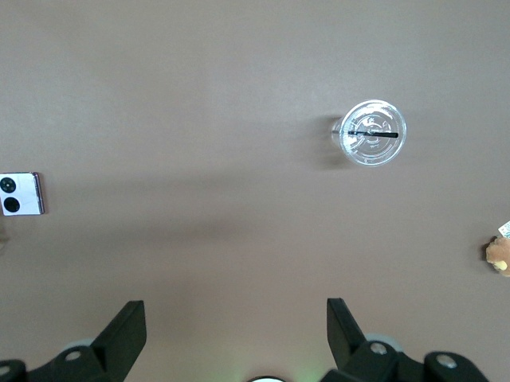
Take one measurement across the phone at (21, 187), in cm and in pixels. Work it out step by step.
Real size ≈ 8.7 cm
Opposite edges: (21, 172), (22, 215)
Apparent size = √((22 - 21)² + (215 - 172)²) = 43 px
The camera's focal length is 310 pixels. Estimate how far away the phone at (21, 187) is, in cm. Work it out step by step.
Distance = focal length · real size / apparent size = 310 · 8.7 / 43 = 62.7 cm
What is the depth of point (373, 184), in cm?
60.5
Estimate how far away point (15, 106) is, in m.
0.588
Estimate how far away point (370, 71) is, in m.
0.563
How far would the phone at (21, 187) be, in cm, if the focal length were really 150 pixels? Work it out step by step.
Distance = focal length · real size / apparent size = 150 · 8.7 / 43 = 30.3 cm
